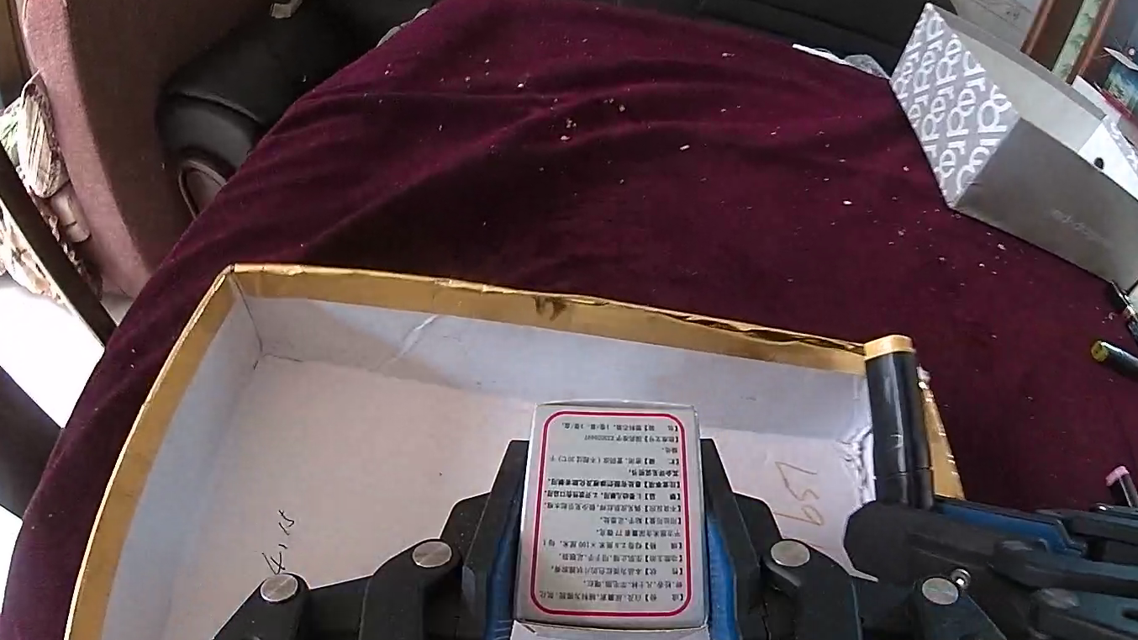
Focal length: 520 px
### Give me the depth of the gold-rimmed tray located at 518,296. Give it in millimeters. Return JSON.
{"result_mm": 140}

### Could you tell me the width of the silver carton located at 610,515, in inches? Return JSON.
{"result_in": 1.3}

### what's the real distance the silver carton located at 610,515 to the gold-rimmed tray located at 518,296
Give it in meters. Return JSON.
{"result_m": 0.070}

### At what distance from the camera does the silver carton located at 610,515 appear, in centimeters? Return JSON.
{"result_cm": 8.9}

